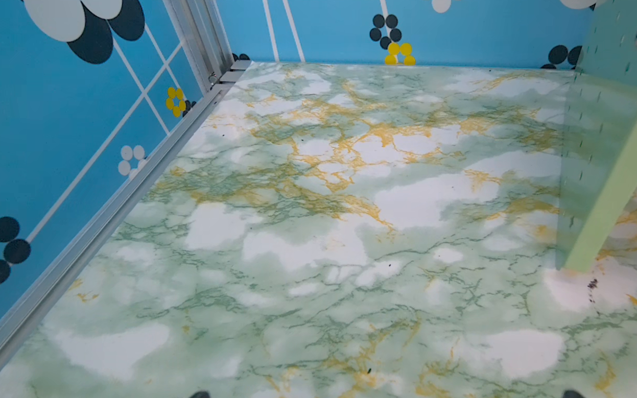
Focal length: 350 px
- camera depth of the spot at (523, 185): 0.243 metres
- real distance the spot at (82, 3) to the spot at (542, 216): 0.406 metres
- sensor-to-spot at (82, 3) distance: 0.341 metres
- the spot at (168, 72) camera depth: 0.432 metres
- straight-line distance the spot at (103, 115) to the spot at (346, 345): 0.304 metres
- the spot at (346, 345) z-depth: 0.188 metres
